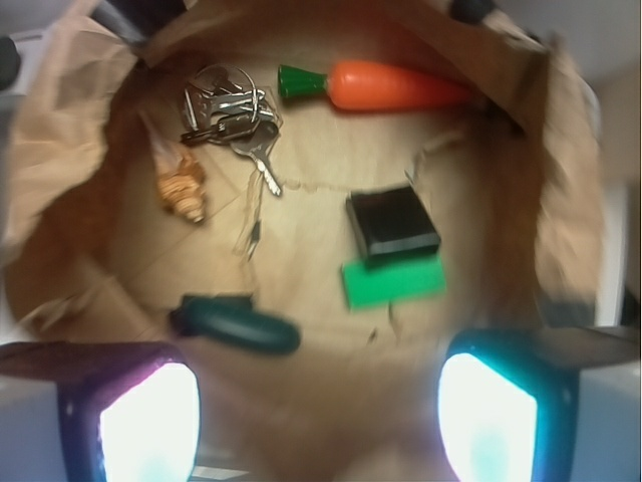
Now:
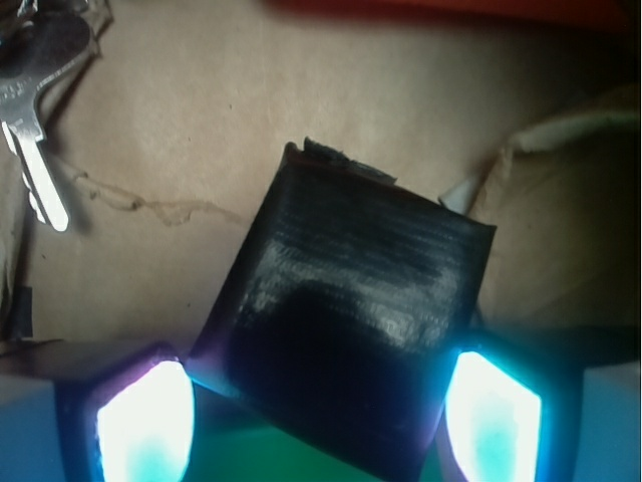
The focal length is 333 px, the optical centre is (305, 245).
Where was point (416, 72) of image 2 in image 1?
[390, 130]
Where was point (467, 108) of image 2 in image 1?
[410, 140]
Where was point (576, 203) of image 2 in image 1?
[456, 167]
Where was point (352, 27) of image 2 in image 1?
[366, 117]
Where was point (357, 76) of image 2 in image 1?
[370, 134]
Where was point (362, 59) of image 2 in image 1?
[371, 128]
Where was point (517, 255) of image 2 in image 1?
[436, 189]
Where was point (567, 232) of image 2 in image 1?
[454, 178]
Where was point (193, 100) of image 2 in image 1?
[314, 148]
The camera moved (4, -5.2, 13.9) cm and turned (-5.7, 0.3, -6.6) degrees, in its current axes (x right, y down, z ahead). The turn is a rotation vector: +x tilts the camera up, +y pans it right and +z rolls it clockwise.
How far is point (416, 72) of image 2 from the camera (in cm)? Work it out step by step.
Same point in image 1: (390, 130)
Lens distortion: small
Corrected for the turn = (390, 130) rotated by (5.7, -0.3, 6.6) degrees = (407, 103)
Disparity in y = 103 − 72 = 31 px
Pixels from centre = 103 − 245 = -142 px
Depth = (focal length × move down − pixels from centre × move ahead) ÷ disparity = (333 × (-5.2) − (-142) × 13.9) ÷ 31 = (-1731.6 − (-1973.8)) ÷ 31 = 242.2 ÷ 31 = 7.8 cm
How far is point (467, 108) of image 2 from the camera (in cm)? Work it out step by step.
Same point in image 1: (410, 140)
Lens distortion: small
Corrected for the turn = (410, 140) rotated by (5.7, -0.3, 6.6) degrees = (425, 116)
Disparity in x = 425 − 467 = -42 px
Pixels from centre = 425 − 305 = 120 px
Depth = (focal length × move right − pixels from centre × move ahead) ÷ disparity = (333 × 4 − 120 × 13.9) ÷ (-42) = (1332 − 1668) ÷ (-42) = -336 ÷ (-42) = 8.0 cm
